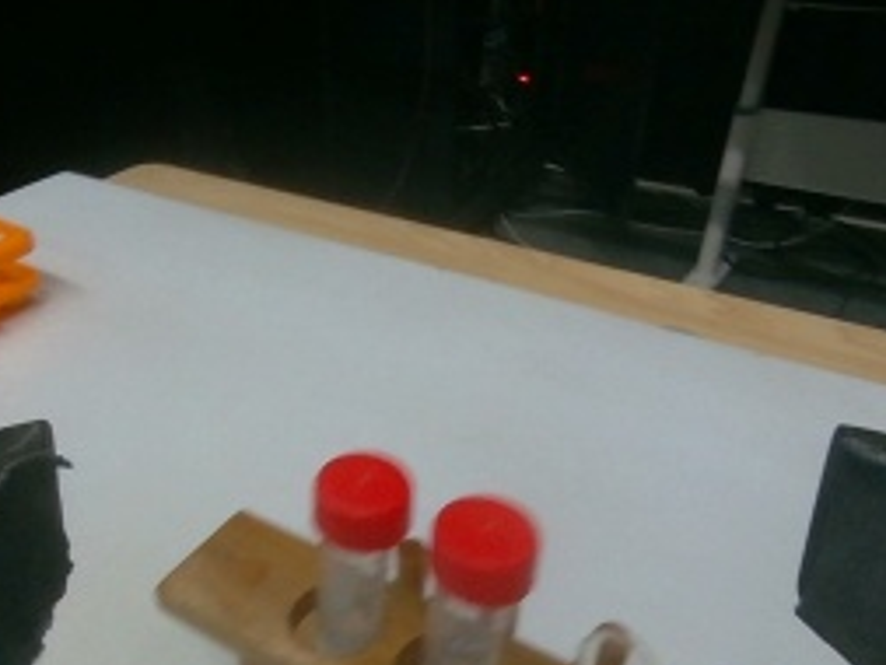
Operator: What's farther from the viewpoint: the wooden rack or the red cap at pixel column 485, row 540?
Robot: The wooden rack, it's more distant.
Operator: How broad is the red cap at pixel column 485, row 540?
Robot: Somewhere near 0.7 in.
